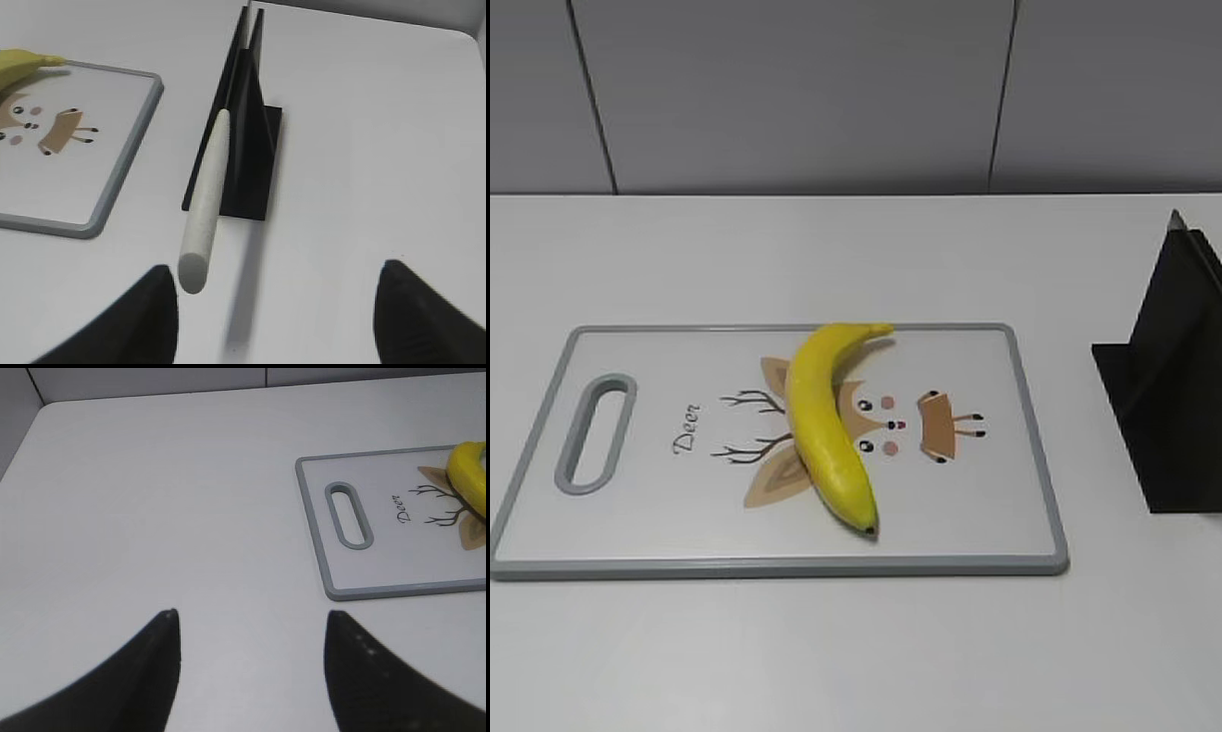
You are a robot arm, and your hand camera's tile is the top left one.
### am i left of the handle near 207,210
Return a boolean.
False

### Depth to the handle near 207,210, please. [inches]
Around 11 inches

